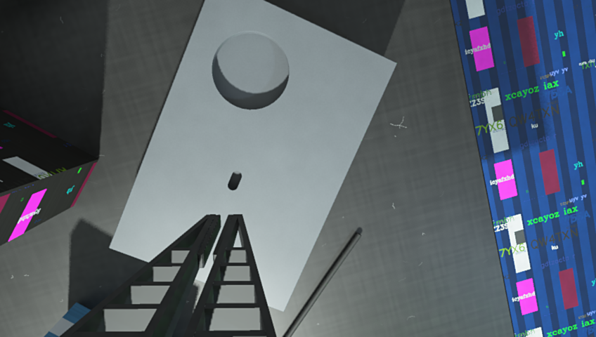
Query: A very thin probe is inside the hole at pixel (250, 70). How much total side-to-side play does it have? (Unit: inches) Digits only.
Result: 2.1
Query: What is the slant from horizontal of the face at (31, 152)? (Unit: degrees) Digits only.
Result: 90
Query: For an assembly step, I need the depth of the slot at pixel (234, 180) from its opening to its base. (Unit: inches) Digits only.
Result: 0.4
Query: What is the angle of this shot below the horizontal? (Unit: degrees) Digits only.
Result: 80
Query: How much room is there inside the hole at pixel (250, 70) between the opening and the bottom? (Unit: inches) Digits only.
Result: 0.4
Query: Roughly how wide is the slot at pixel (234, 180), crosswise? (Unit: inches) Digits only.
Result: 0.3
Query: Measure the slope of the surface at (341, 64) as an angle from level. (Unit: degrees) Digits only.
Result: 0
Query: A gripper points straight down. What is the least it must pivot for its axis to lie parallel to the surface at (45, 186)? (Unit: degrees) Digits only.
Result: 0
